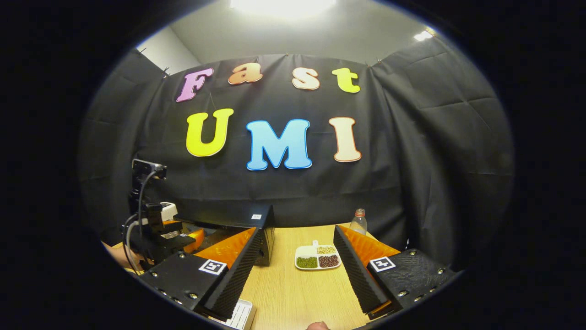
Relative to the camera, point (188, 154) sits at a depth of 69.1 cm.
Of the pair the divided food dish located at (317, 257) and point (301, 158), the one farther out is point (301, 158).
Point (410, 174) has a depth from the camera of 61.7 cm.
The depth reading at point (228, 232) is 33.2 cm.
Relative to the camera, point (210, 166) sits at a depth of 69.6 cm.
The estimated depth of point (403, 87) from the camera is 60.9 cm.
